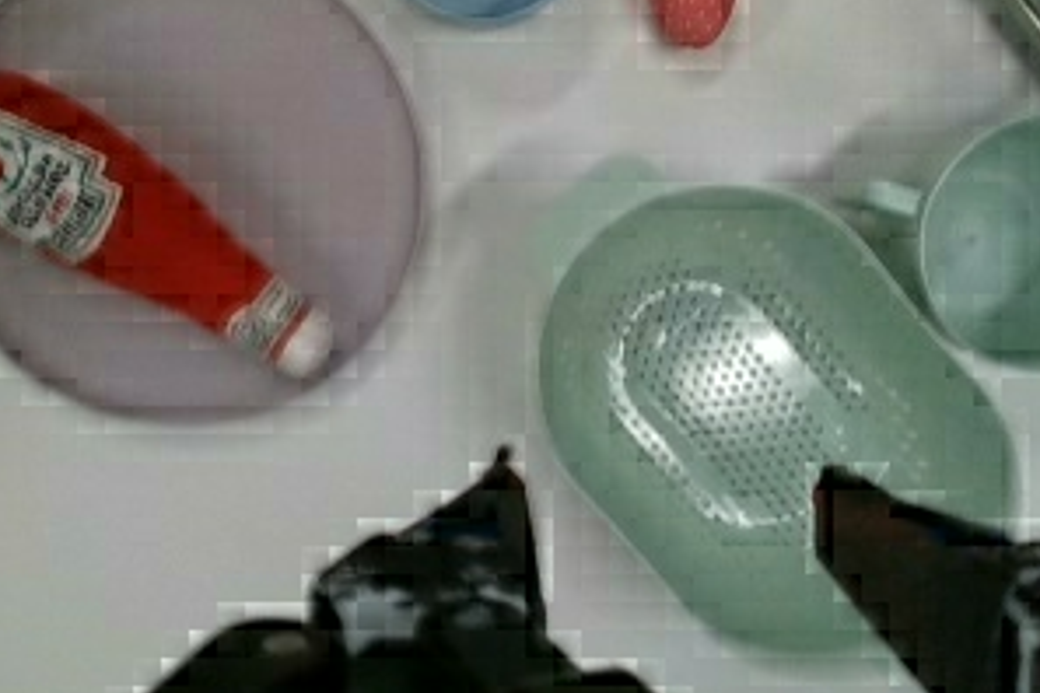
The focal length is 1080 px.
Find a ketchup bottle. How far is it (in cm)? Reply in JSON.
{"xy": [117, 218], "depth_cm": 50.5}
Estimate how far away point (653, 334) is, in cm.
54.0
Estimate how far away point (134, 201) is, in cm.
50.7
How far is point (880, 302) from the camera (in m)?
0.51
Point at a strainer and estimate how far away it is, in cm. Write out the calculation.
Location: (765, 411)
Edges: (624, 533), (899, 289)
Apparent size = √((899 − 624)² + (533 − 289)²) = 368 px
Real size ≈ 17.3 cm
Distance from the camera = focal length × real size / apparent size = 1080 × 17.3 / 368 = 50.8 cm
